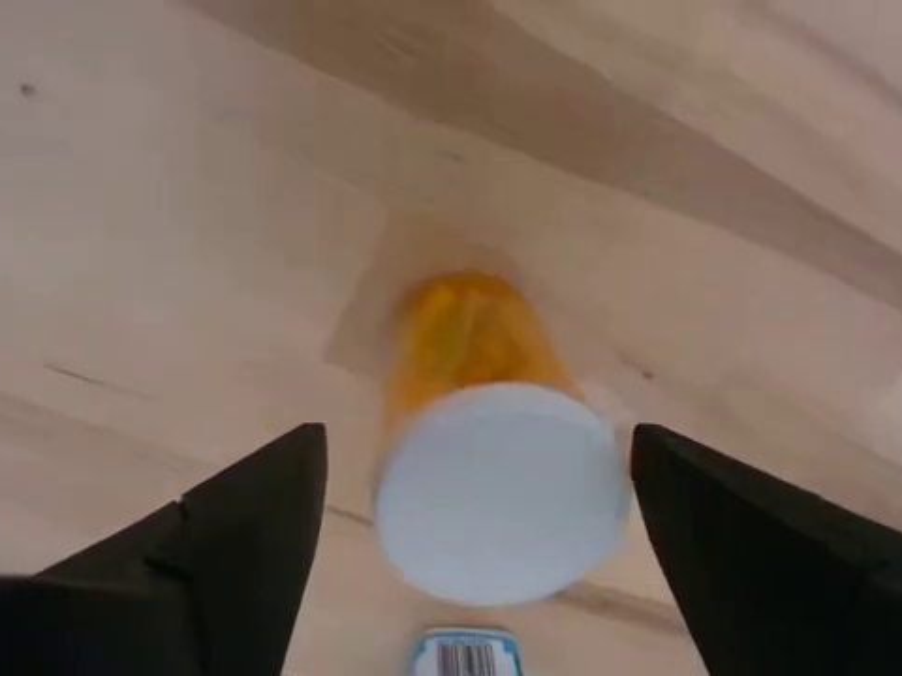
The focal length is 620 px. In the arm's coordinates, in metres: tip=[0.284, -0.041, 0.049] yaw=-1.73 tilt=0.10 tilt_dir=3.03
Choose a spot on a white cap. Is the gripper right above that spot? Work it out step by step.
White cap: at (502, 494)
Going straight down, the gripper lands at: (487, 443)
Offset right in the picture ≈ 0.002 m
Offset up in the picture ≈ -0.005 m
Picture right, in the arm's axes = (cos(yaw), sin(yaw)) = (cos(-1.73), sin(-1.73)) = (-0.159, -0.987)
Picture up, in the arm's axes = (-sin(yaw), cos(yaw)) = (0.987, -0.159)
Move = offset right × picture right + offset up × picture up = 0.002 × (-0.159, -0.987) + (-0.005) × (0.987, -0.159) = (-0.005, -0.001) m
New position = tip + move = (0.284, -0.041) + (-0.005, -0.001) = (0.279, -0.042) m
Length of the move = √((-0.005)² + (-0.001)²) = 0.005 m
Lined up (within 0.02 m)? 0.005 < 0.02, so yes
